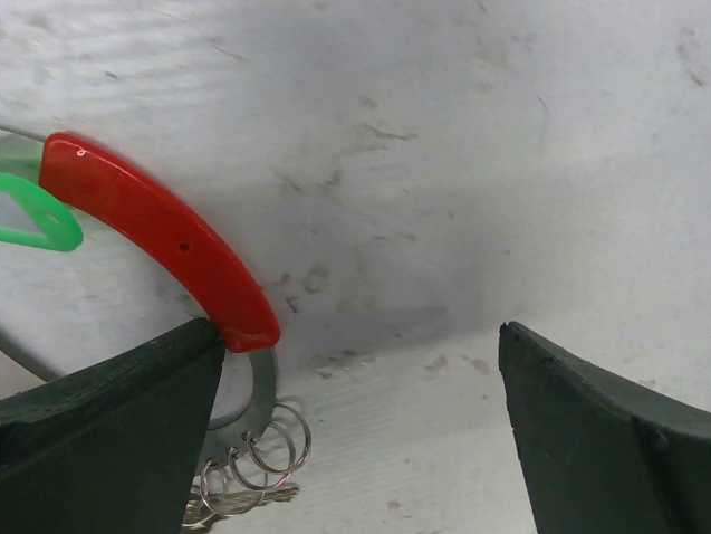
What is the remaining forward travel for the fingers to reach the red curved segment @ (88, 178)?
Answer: 1.5 centimeters
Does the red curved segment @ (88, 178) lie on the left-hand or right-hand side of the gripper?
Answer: left
